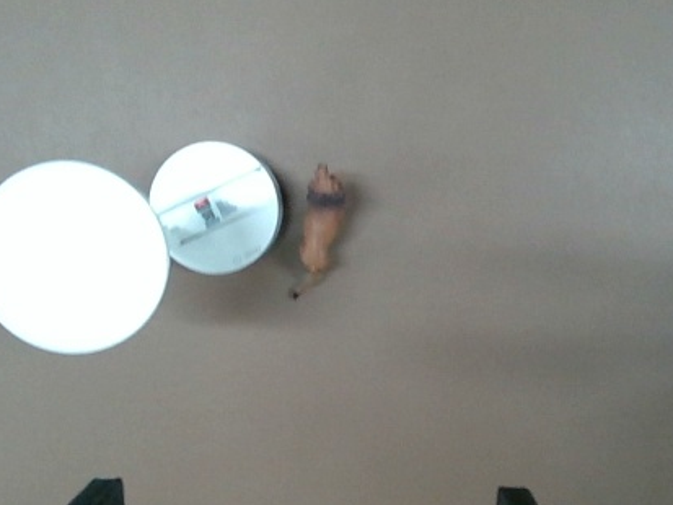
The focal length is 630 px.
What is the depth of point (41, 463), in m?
0.645
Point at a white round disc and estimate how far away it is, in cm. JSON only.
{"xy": [72, 264], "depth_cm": 38.9}
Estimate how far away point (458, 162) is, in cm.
59.3
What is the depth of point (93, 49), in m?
0.581
